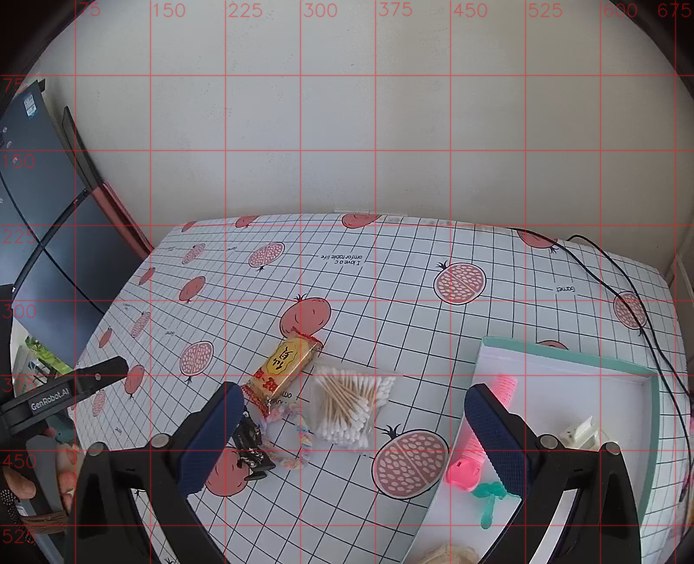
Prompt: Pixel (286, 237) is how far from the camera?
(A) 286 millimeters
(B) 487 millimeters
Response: (B) 487 millimeters

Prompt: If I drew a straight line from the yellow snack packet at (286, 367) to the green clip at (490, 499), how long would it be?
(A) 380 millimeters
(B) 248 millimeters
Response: (B) 248 millimeters

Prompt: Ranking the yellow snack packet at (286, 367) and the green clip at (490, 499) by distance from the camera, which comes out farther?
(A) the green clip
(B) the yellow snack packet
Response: (B) the yellow snack packet

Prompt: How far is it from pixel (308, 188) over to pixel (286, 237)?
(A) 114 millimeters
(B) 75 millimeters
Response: (A) 114 millimeters

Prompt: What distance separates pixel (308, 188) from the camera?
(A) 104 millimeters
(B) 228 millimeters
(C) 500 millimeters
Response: (C) 500 millimeters

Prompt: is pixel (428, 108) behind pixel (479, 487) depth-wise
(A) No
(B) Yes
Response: (B) Yes

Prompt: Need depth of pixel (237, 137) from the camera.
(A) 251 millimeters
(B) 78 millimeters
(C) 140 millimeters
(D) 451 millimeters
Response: (D) 451 millimeters

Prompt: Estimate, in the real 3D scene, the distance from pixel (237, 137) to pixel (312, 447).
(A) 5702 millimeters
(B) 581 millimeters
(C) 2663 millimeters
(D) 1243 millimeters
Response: (B) 581 millimeters

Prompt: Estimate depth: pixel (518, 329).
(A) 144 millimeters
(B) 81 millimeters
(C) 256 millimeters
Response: (C) 256 millimeters

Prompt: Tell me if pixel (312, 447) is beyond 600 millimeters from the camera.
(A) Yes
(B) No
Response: (B) No

